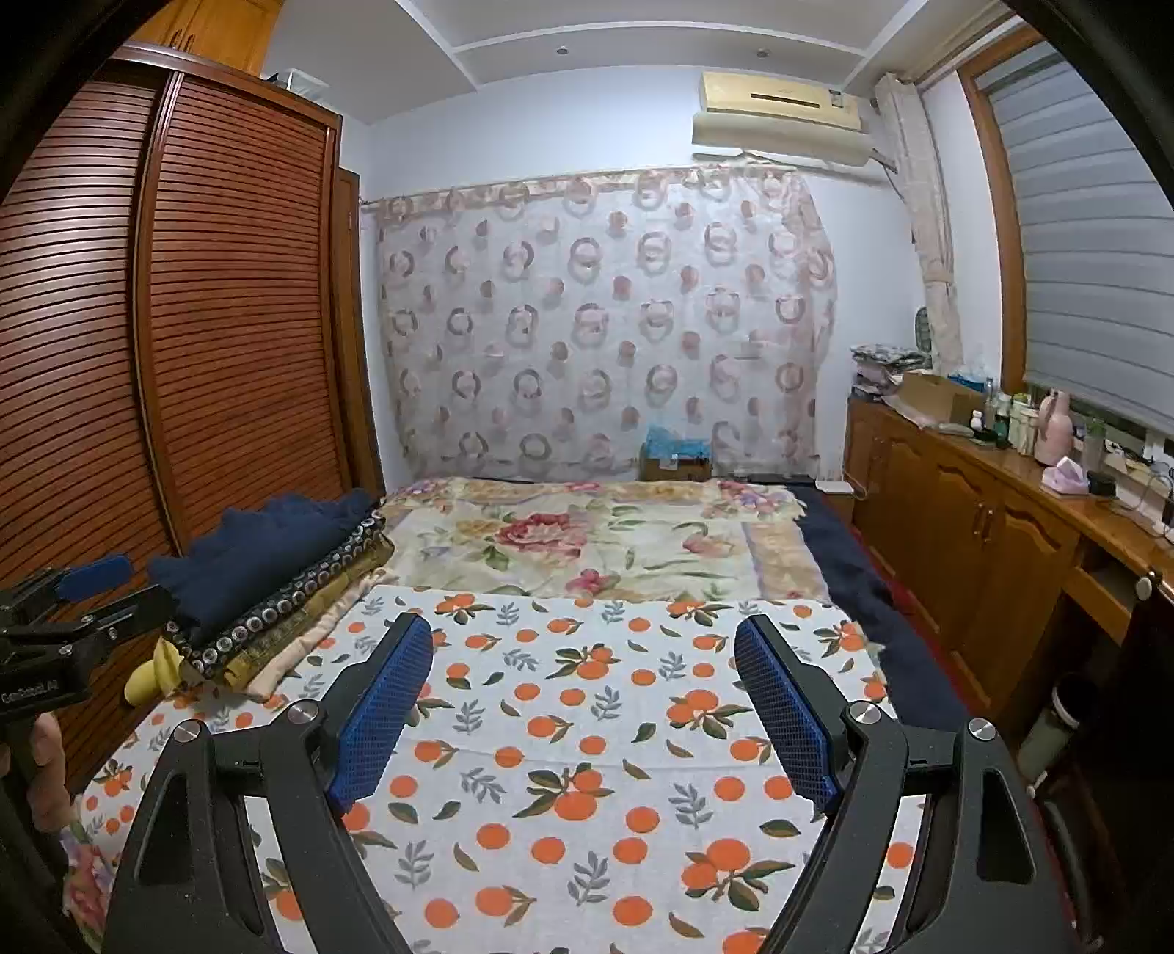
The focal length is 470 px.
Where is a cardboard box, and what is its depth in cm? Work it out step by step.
Pixel: (676, 462)
Edge pixels: (640, 455), (709, 455)
Size in the image = 709 - 640 = 69 px
Physical size ≈ 29.7 cm
Distance = focal length · physical size / size in the image = 470 · 29.7 / 69 = 202.3 cm
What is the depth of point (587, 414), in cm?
217.2
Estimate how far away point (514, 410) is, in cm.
222.0
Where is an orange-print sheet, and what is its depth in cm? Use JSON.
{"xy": [588, 734], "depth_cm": 36.7}
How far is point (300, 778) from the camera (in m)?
0.06
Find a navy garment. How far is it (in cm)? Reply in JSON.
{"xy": [272, 543], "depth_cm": 48.7}
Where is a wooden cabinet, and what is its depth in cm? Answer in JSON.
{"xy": [976, 514], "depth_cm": 96.4}
